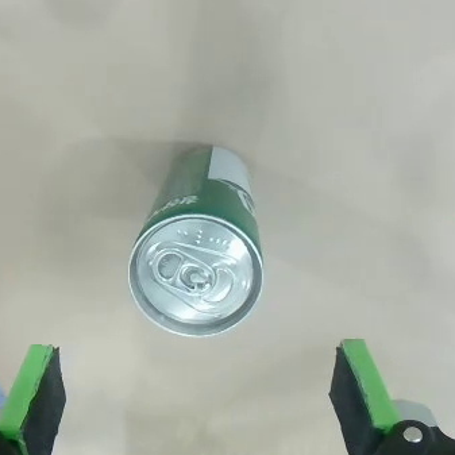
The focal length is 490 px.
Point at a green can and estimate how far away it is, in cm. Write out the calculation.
Location: (195, 276)
Endpoints: (137, 241), (259, 241)
Size in the image = 259 − 137 = 122 px
True size ≈ 4.5 cm
Depth = focal length × true size ÷ size in the image = 490 × 4.5 ÷ 122 = 18.1 cm
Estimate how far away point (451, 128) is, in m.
0.271
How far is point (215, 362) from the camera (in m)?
0.348
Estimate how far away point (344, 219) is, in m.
0.299
